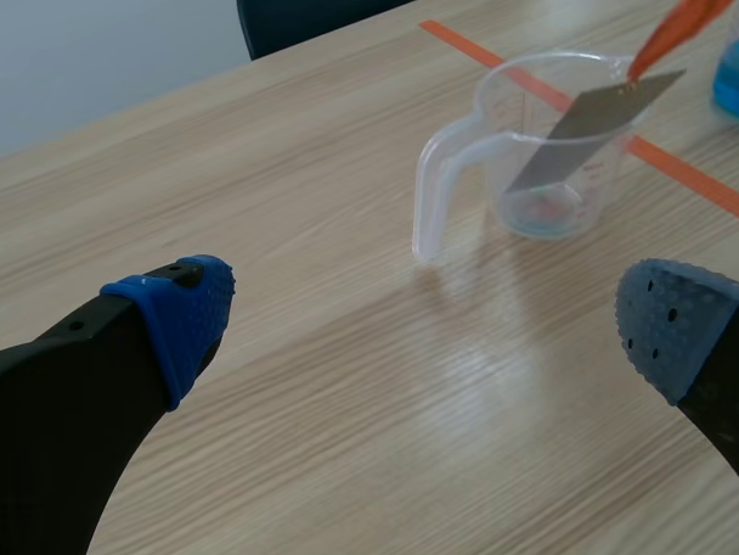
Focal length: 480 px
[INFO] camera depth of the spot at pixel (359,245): 337 mm.
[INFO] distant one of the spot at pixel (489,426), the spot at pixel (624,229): The spot at pixel (624,229).
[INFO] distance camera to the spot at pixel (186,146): 460 mm.
